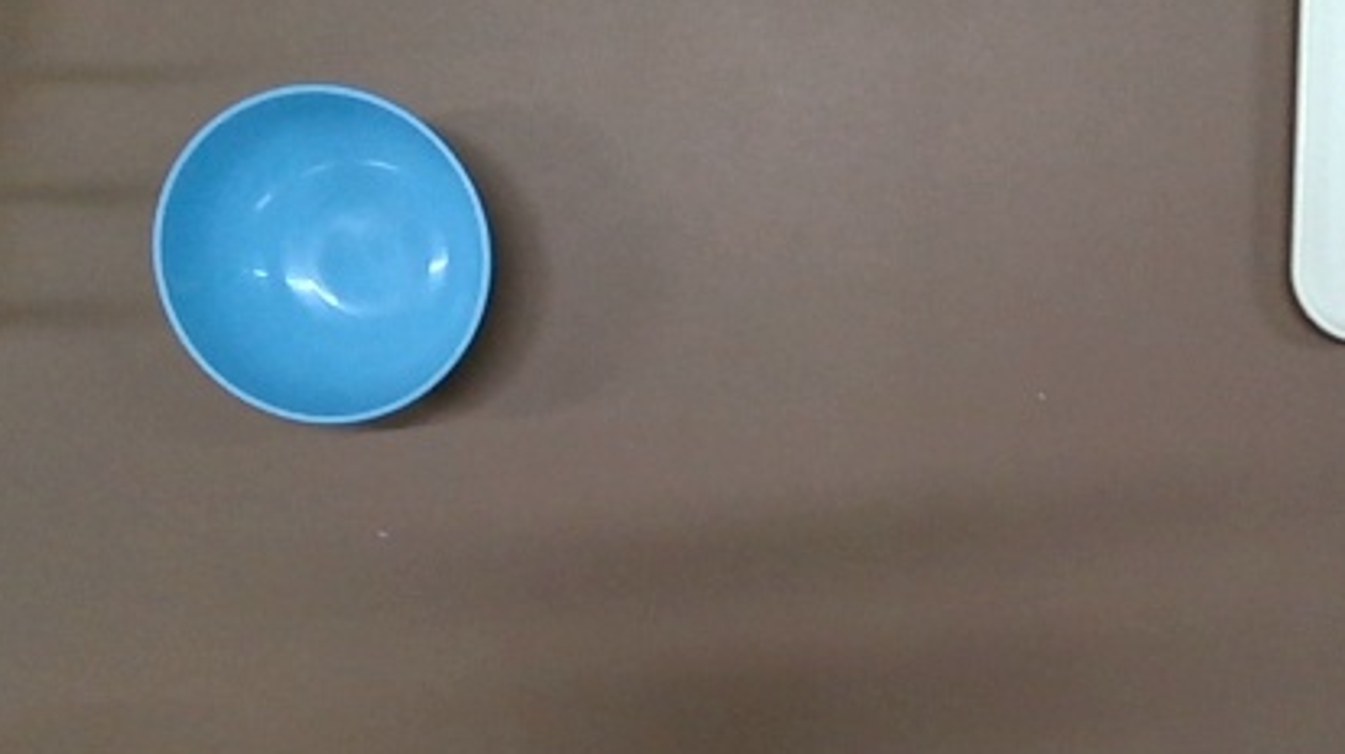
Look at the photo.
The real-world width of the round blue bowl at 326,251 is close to 133 mm.
